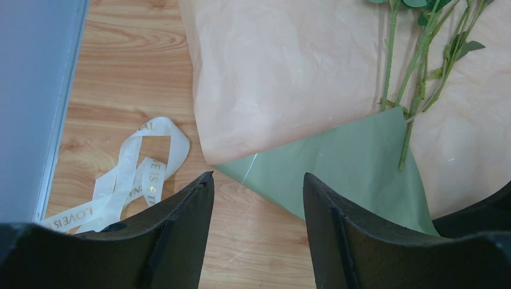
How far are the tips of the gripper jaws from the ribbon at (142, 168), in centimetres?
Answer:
Approximately 21.9 cm
